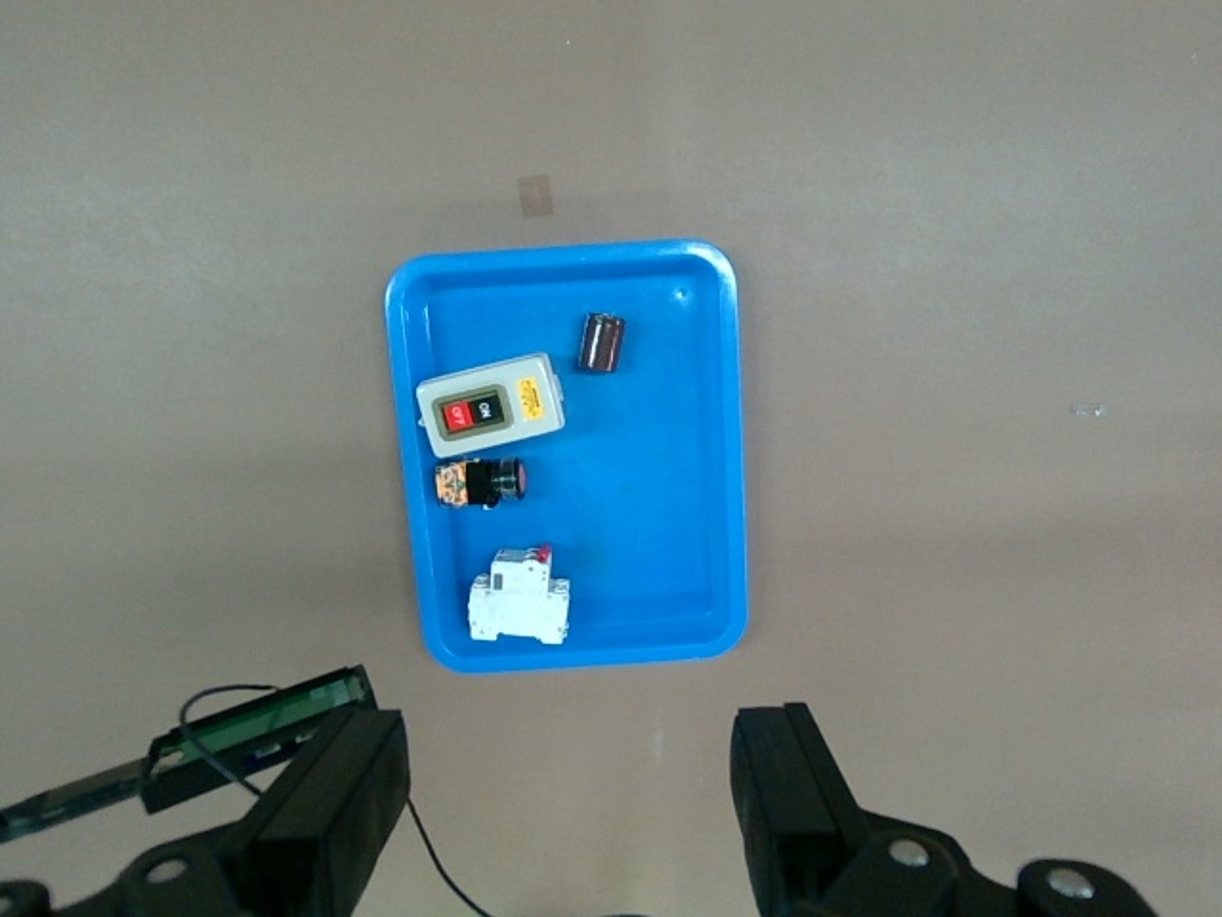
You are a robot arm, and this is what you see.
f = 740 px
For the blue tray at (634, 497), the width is 10 in.
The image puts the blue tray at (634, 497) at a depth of 24 in.
